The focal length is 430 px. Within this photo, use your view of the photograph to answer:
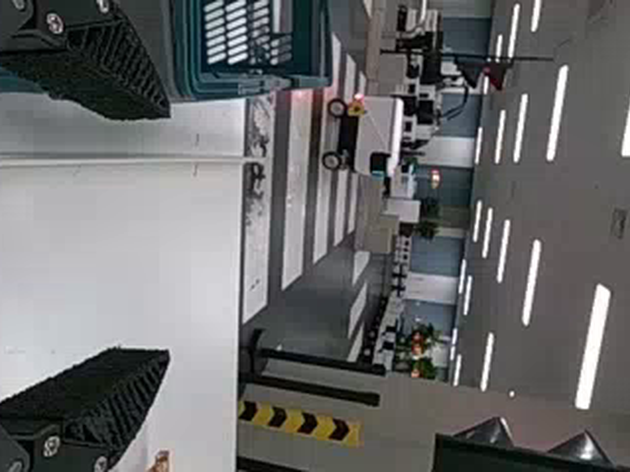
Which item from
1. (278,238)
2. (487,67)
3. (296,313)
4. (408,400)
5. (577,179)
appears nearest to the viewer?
(408,400)

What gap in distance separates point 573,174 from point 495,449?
426.1 centimetres

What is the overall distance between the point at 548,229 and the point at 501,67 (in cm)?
232.5

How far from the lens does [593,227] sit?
13.587 feet

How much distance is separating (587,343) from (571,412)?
4.725 ft

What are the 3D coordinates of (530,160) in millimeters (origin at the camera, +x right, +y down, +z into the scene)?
(3594, -1265, 6998)

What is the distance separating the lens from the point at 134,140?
1.404 ft

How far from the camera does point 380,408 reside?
2.732m

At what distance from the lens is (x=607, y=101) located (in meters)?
4.136

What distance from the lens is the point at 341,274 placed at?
5.985 metres

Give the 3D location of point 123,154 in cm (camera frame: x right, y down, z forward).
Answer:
(-18.5, -7.9, 41.5)

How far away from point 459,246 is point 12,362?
484.32 inches

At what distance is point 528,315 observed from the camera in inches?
237.54

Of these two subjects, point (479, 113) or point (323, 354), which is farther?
point (479, 113)

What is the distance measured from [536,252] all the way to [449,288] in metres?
6.220

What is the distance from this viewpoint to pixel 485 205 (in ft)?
34.818

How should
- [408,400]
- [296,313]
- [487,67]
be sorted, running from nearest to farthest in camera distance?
[408,400] < [296,313] < [487,67]

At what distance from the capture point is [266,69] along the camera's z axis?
0.477 metres

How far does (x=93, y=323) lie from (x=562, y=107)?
6498mm

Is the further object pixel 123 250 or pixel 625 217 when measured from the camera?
pixel 625 217

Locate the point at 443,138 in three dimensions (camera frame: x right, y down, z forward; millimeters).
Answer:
(3571, -2701, 11710)

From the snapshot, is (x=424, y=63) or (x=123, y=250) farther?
(x=424, y=63)

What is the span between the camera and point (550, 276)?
5341mm
